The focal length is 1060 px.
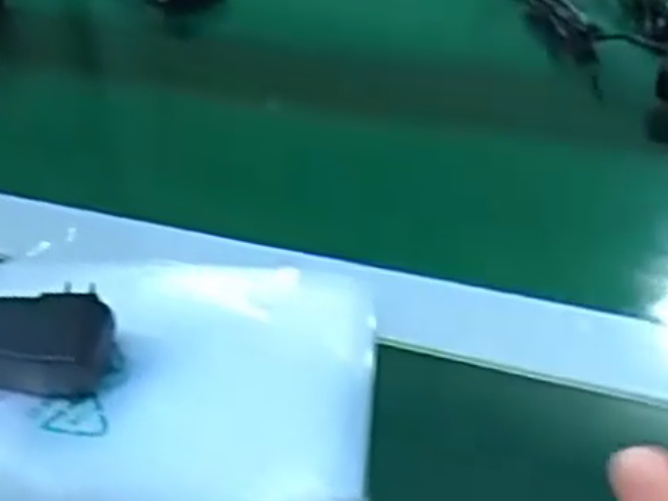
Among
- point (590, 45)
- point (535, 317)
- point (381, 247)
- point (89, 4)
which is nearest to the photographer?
point (535, 317)

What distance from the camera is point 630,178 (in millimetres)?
895

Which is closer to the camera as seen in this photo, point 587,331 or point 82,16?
point 587,331

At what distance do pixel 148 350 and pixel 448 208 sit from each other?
40.6cm

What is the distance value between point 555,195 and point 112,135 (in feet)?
1.56

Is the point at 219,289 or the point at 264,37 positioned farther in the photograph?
the point at 264,37

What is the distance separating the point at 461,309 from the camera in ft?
1.80

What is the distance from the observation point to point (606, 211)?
0.90 meters

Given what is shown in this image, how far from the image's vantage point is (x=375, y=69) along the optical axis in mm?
883

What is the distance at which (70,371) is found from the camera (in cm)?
49.0

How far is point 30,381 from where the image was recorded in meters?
0.49

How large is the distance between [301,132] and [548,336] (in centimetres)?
32.0

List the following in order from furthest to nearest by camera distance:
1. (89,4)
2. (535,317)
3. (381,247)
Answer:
(89,4) → (381,247) → (535,317)

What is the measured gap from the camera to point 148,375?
19.54 inches

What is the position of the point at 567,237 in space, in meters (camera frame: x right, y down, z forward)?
(0.195, -0.010, 0.895)

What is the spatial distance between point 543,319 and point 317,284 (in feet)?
0.41

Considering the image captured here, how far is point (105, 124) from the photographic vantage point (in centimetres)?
109.8

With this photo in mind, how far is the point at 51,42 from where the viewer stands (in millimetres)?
1093

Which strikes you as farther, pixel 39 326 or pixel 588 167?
pixel 588 167

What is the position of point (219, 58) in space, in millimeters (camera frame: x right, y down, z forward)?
(-94, -157, 868)

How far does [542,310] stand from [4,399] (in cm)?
27.8

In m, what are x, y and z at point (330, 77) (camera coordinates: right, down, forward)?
(-0.003, -0.143, 0.882)

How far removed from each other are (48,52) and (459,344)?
2.347ft
